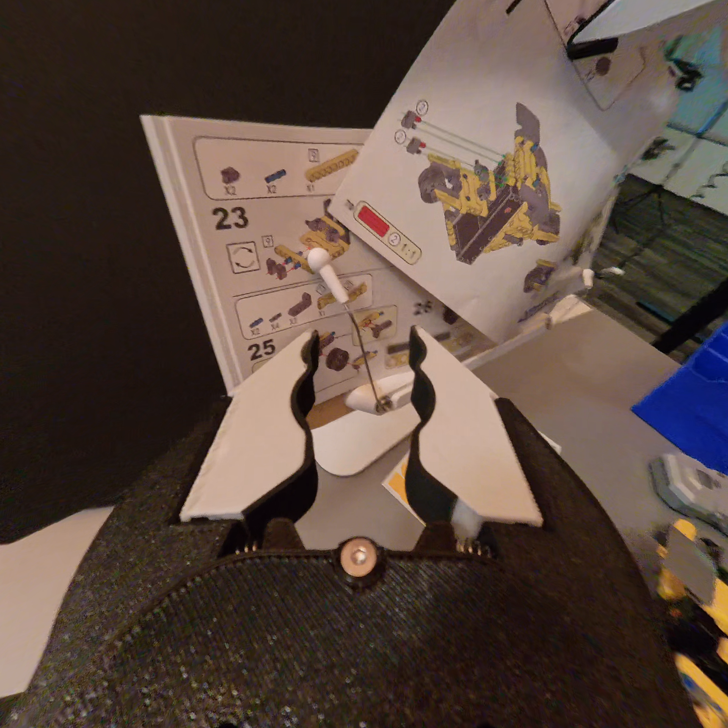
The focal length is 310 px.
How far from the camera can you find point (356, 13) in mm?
109

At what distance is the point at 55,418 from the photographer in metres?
0.103

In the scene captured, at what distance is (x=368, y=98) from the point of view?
0.121 meters

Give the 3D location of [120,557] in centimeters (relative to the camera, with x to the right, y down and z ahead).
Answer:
(-4.4, 3.5, 5.5)

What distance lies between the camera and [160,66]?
3.40 inches

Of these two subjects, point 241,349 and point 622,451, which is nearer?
point 241,349

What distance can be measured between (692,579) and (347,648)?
0.240 metres

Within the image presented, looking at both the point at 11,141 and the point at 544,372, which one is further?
the point at 544,372

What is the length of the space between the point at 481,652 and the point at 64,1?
15.7cm

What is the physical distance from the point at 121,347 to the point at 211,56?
9.6cm

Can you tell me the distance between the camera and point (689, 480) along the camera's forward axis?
32.5 centimetres

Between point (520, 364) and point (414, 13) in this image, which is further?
point (520, 364)

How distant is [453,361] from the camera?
110mm

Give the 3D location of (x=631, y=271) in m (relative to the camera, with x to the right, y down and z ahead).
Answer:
(2.371, -0.820, 2.703)

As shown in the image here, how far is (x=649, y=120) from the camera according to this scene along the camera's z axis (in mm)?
163

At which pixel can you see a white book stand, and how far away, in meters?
(353, 438), 0.317 meters

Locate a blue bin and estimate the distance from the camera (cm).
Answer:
(693, 397), 36.6 cm

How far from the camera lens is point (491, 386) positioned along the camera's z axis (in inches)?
16.13

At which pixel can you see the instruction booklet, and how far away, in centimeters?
[252,220], 11.5 centimeters

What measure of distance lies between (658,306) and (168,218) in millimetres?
3266
